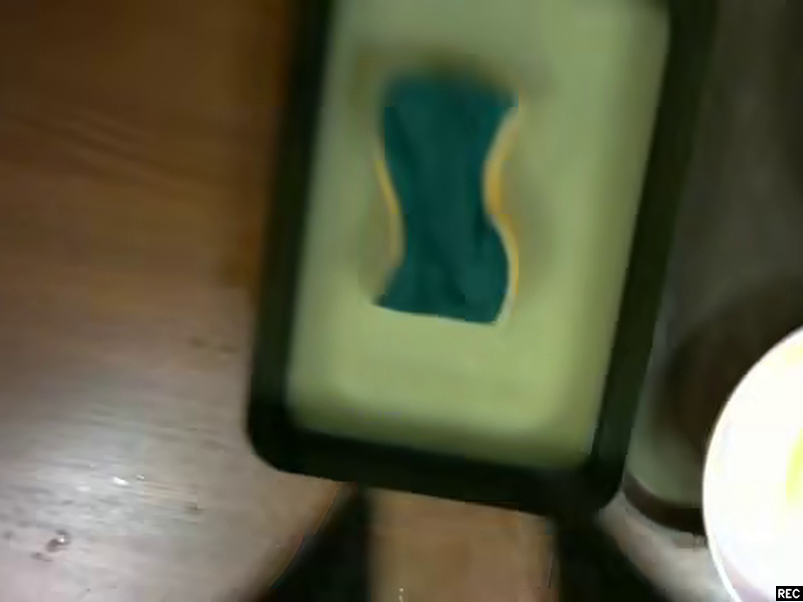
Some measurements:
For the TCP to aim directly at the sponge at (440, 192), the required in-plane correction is 0.5 inches left and 0.2 inches up.
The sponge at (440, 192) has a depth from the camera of 10.1 inches.
